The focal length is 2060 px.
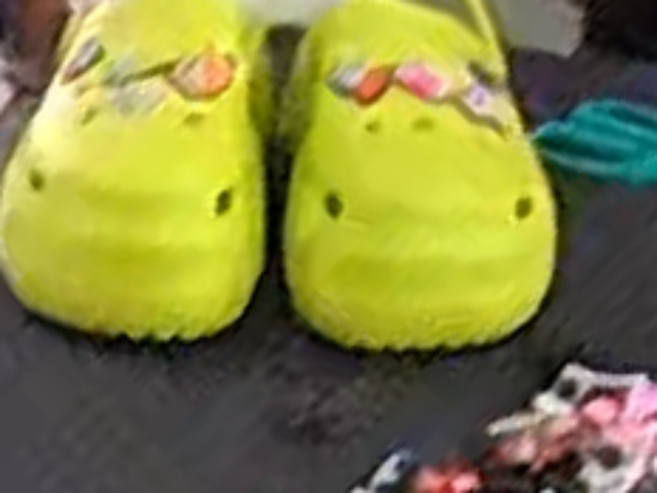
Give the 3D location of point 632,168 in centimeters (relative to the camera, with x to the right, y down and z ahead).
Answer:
(15.4, -3.9, 105.6)

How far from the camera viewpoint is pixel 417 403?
81.5 cm

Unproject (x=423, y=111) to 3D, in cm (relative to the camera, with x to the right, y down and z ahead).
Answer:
(4.0, -5.7, 88.0)

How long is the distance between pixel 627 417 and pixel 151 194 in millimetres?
218

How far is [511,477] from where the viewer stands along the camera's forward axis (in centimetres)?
77.2

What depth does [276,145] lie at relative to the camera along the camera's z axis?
3.044 feet

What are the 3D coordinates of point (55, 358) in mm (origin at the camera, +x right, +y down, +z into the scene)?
(-115, 47, 861)

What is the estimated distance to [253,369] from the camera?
846 millimetres

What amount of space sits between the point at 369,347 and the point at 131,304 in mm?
106

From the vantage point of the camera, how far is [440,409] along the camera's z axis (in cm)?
81.1

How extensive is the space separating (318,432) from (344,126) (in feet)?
0.443

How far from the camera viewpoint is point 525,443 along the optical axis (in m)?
0.790

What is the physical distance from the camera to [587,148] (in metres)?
1.079

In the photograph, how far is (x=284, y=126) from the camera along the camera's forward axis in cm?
93.3

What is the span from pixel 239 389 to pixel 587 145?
31.4cm

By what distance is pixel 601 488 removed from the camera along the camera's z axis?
29.90 inches

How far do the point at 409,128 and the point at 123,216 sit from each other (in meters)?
0.137
